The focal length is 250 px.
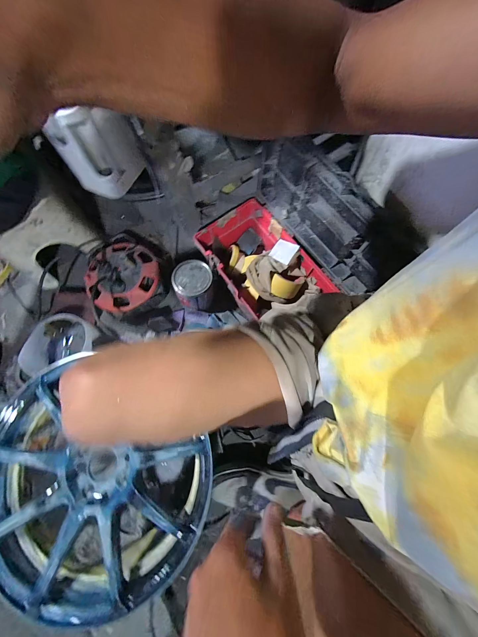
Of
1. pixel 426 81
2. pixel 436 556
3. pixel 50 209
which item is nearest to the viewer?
pixel 426 81

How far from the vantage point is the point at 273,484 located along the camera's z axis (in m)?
0.515

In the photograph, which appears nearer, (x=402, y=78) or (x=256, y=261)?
(x=402, y=78)

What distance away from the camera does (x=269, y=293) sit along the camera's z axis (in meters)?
0.633

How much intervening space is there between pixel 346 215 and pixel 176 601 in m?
0.918

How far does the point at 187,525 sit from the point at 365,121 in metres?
0.600

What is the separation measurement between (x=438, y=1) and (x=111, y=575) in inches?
29.45

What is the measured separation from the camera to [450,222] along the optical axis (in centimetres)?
35.5

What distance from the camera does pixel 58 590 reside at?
1.368 ft

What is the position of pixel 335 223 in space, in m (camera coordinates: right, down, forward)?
(0.203, -0.200, 0.518)

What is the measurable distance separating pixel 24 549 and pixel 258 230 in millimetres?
844

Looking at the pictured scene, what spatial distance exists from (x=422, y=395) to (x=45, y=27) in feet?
1.123

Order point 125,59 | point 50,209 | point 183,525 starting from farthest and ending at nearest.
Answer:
point 50,209 > point 183,525 > point 125,59

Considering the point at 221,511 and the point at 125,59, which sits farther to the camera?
the point at 221,511

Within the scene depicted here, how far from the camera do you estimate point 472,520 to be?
152mm

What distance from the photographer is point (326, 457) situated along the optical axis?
28.1 cm

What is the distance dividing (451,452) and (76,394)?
1.005 ft

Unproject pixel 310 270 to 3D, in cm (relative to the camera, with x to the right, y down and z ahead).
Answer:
(18.4, -12.4, 63.2)

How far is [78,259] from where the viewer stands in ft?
2.358

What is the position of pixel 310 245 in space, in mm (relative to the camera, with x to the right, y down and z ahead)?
(177, -181, 606)

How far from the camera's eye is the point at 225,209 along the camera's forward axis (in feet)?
2.285

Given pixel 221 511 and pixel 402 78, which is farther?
pixel 221 511

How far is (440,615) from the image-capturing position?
23.7 cm
